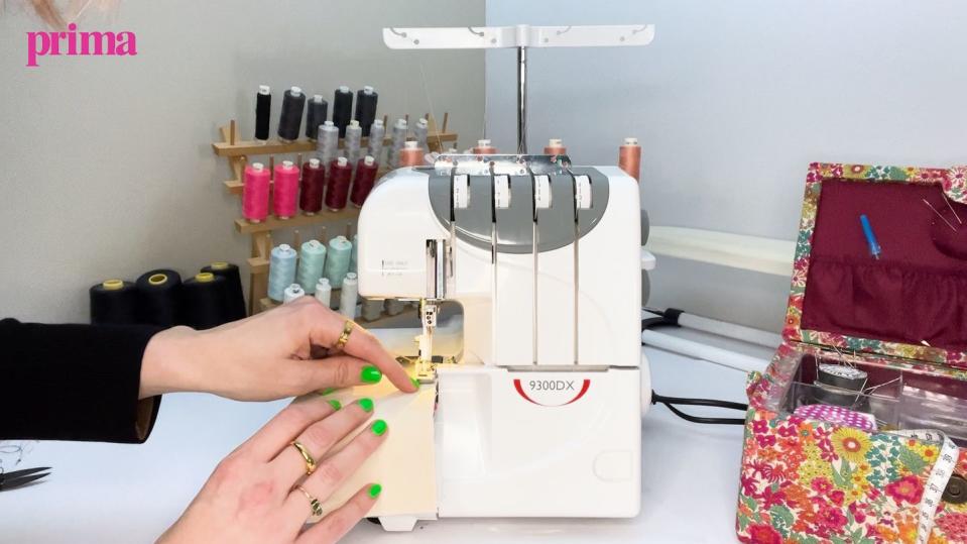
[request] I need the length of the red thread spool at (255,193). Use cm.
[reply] 6.6 cm
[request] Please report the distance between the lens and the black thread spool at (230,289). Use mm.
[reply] 1127 mm
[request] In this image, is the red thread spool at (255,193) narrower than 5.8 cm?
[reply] yes
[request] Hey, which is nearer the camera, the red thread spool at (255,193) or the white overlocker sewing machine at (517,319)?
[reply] the white overlocker sewing machine
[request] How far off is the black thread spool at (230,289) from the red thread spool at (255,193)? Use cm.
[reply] 11.2 cm
